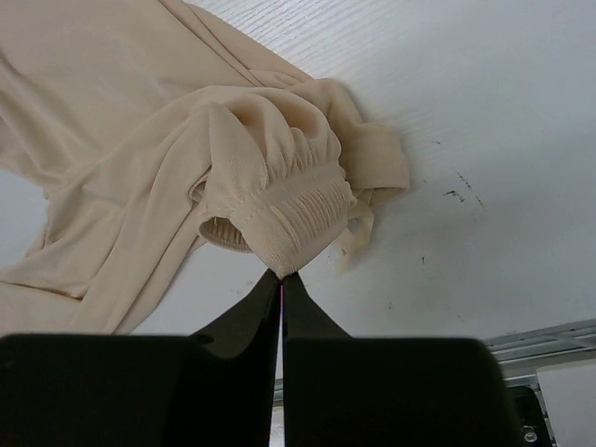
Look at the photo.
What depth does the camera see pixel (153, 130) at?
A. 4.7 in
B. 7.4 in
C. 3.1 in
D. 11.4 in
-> D. 11.4 in
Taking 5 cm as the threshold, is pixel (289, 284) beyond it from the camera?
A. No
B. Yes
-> B. Yes
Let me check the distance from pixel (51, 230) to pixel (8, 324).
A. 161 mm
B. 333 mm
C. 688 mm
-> A. 161 mm
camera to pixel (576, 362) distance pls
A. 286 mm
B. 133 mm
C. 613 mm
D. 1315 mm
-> A. 286 mm
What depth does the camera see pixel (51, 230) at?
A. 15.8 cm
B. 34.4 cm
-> B. 34.4 cm
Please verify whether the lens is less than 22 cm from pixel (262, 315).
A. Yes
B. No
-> A. Yes
